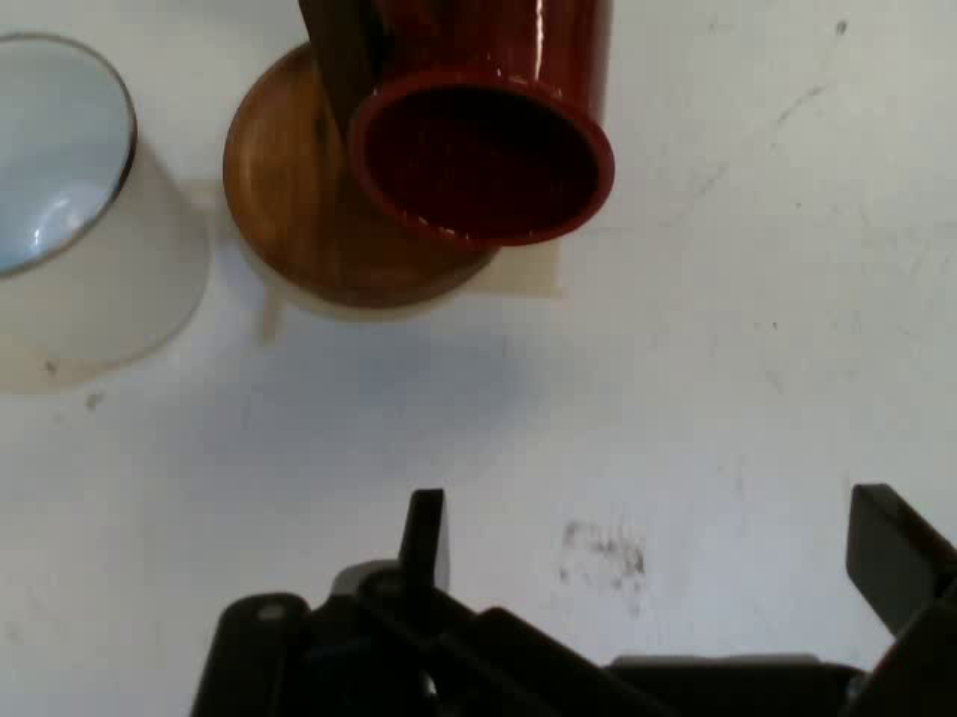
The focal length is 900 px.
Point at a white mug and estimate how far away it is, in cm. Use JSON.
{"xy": [105, 245], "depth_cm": 34.5}
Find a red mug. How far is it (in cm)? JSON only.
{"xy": [467, 103], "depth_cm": 38.6}
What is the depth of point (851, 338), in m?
0.396
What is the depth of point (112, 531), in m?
0.390
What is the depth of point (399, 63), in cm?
31.5
